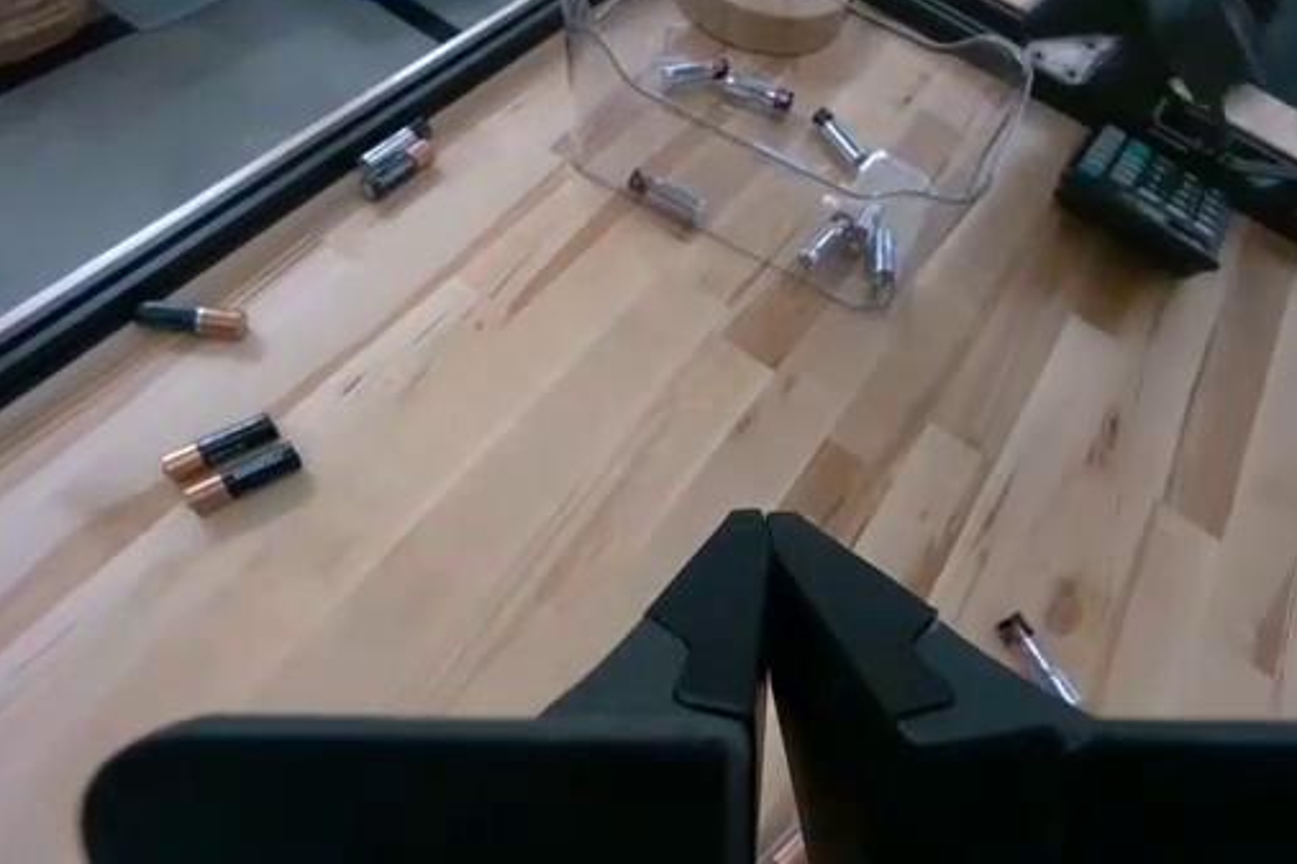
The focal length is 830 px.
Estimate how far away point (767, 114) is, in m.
0.593
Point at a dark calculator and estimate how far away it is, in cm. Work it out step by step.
Location: (1129, 193)
Endpoints: (1075, 158), (1218, 242)
Size in the image = √((1218 − 1075)² + (242 − 158)²) = 166 px
Real size ≈ 11.3 cm
Depth = focal length × real size ÷ size in the image = 830 × 11.3 ÷ 166 = 56.5 cm
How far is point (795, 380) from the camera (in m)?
0.476
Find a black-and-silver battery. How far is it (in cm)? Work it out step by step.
Location: (660, 193)
Endpoints: (631, 179), (704, 216)
Size in the image = √((704 − 631)² + (216 − 179)²) = 82 px
Real size ≈ 5.2 cm
Depth = focal length × real size ÷ size in the image = 830 × 5.2 ÷ 82 = 52.6 cm
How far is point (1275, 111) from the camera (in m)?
0.716
